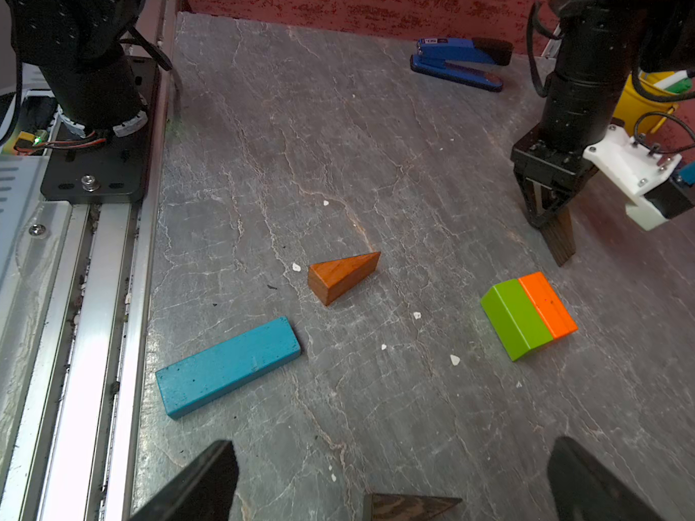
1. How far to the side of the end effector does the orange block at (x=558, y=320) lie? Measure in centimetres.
Right: 15.0 centimetres.
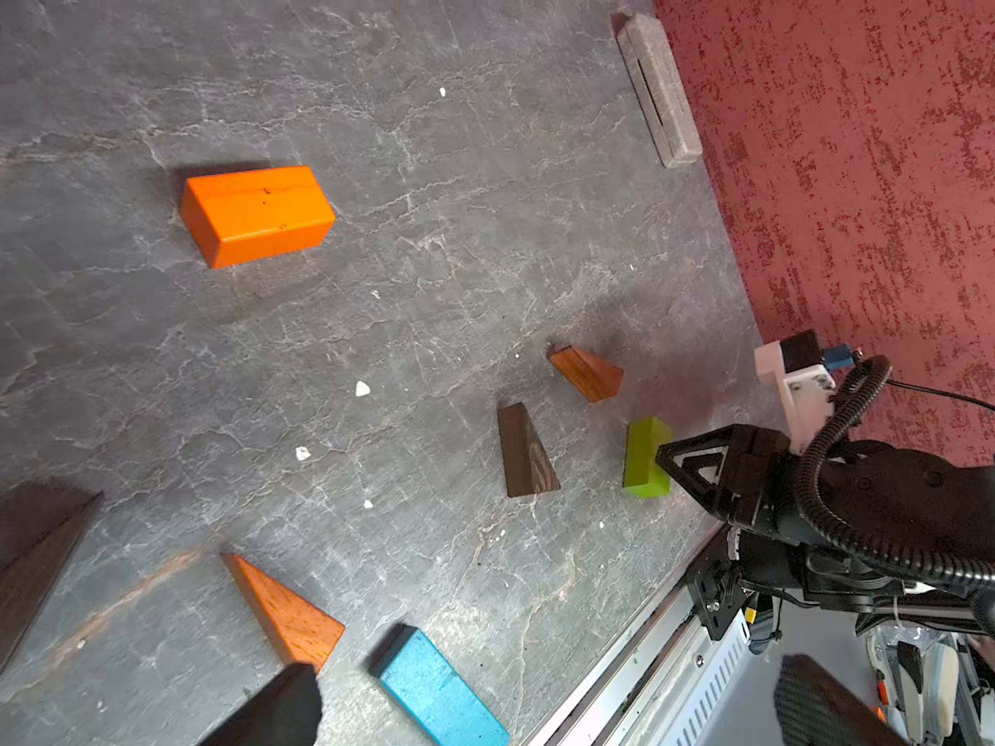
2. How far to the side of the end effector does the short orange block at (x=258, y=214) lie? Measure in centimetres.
Left: 14.2 centimetres.
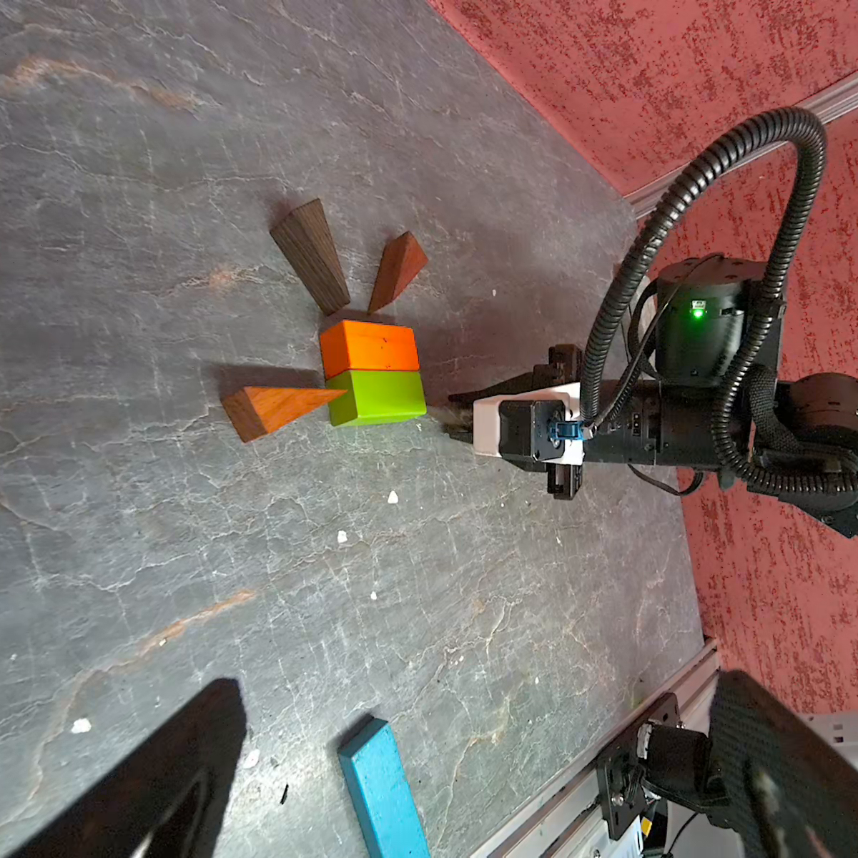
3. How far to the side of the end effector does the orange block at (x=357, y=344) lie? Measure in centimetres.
Left: 7.8 centimetres.
